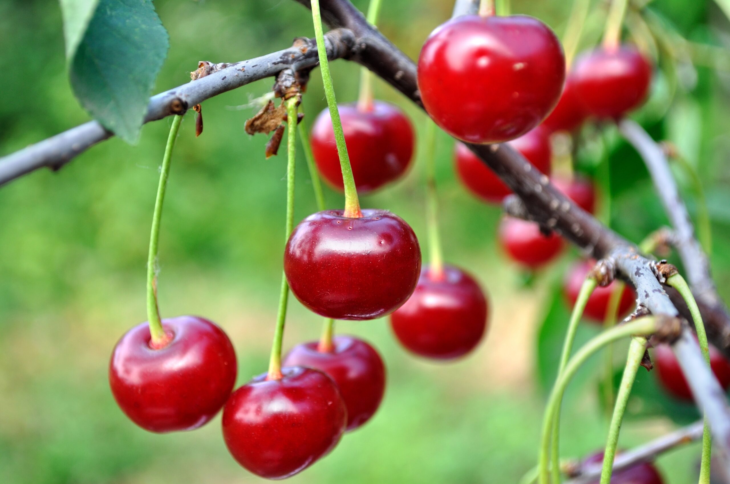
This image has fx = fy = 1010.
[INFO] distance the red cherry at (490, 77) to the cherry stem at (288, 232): 4 cm
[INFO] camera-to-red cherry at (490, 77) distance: 15 cm
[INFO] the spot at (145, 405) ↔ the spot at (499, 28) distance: 8 cm
